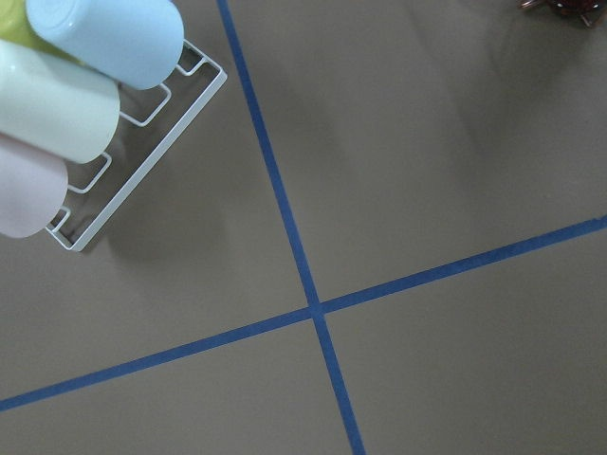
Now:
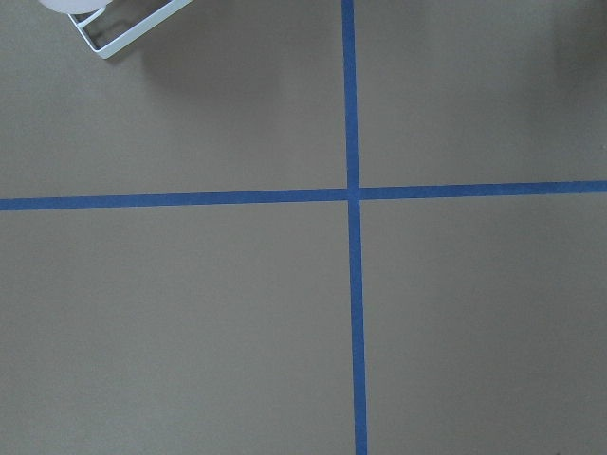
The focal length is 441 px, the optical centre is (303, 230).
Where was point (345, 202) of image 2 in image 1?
[310, 320]
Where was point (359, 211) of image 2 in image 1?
[326, 326]
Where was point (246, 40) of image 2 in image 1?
[189, 201]
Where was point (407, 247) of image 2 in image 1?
[382, 350]
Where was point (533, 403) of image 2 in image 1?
out of view
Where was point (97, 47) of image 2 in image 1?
[71, 243]
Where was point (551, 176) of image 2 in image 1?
[504, 240]
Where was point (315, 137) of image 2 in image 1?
[268, 268]
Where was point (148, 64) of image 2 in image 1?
[114, 245]
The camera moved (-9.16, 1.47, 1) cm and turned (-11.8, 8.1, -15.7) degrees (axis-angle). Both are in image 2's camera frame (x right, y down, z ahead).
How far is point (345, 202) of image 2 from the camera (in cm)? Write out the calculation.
In image 1: (310, 320)
Lens distortion: small
Corrected for the turn = (310, 320) rotated by (11.8, -8.1, 15.7) degrees = (236, 219)
Disparity in x = 236 − 345 = -109 px
Pixels from centre = 236 − 303 = -67 px
Depth = (focal length × move right − pixels from centre × move ahead) ÷ disparity = (441 × (-9.16) − (-67) × 1) ÷ (-109) = (-4039.56 − (-67)) ÷ (-109) = -3972.56 ÷ (-109) = 36.4 cm
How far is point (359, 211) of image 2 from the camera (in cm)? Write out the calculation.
In image 1: (326, 326)
Lens distortion: small
Corrected for the turn = (326, 326) rotated by (11.8, -8.1, 15.7) degrees = (250, 229)
Disparity in x = 250 − 359 = -109 px
Pixels from centre = 250 − 303 = -53 px
Depth = (focal length × move right − pixels from centre × move ahead) ÷ disparity = (441 × (-9.16) − (-53) × 1) ÷ (-109) = (-4039.56 − (-53)) ÷ (-109) = -3986.56 ÷ (-109) = 36.6 cm
